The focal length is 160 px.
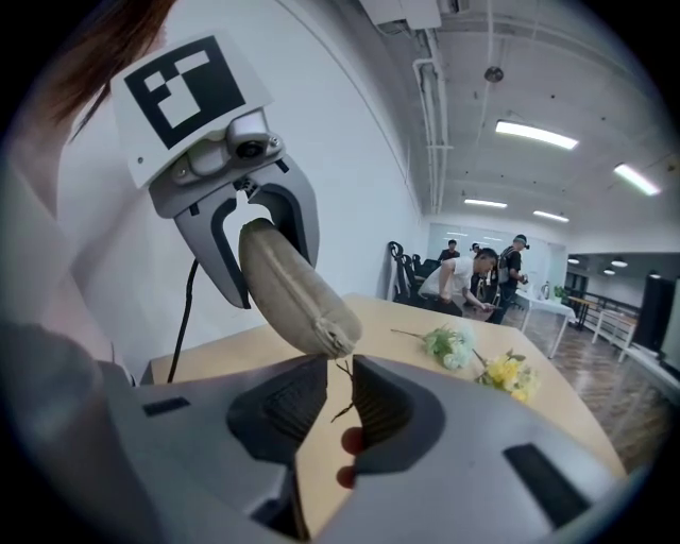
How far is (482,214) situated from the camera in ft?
11.634

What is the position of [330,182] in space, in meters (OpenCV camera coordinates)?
(-0.050, -0.465, 0.738)

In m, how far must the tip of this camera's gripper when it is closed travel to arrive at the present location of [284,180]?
0.134

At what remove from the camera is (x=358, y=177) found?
95.8cm

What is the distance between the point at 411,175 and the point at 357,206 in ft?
7.360

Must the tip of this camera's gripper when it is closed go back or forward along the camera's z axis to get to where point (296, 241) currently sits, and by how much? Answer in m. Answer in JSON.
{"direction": "forward", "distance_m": 0.037}

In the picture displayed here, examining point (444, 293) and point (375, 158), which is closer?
point (375, 158)

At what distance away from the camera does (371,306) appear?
818 mm

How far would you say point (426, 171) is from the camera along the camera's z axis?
307.1 cm

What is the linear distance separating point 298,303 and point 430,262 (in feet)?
10.789

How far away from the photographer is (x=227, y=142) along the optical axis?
0.068 meters

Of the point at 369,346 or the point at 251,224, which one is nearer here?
the point at 251,224

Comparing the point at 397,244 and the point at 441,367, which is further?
the point at 397,244

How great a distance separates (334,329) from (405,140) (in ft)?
9.518

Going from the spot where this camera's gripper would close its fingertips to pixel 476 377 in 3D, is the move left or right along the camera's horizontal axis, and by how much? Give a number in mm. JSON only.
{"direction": "right", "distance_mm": 353}

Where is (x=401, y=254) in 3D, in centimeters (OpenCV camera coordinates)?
(67.2, -22.9, 172.6)

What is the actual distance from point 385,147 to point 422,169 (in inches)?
100.68

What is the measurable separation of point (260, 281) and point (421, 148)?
3.804 metres

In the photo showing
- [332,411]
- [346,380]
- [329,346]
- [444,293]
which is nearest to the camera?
[329,346]

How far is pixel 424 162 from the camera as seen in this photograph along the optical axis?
281.1cm

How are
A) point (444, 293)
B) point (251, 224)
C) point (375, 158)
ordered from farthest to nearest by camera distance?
point (444, 293) → point (375, 158) → point (251, 224)

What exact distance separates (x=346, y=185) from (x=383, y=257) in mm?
911

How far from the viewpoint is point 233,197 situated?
96 millimetres

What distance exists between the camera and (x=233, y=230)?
399 millimetres

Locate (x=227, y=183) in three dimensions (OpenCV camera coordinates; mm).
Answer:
(-79, -64, 90)

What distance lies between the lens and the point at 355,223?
1011 millimetres

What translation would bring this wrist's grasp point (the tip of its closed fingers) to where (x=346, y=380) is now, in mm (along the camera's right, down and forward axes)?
(20, 175, 203)
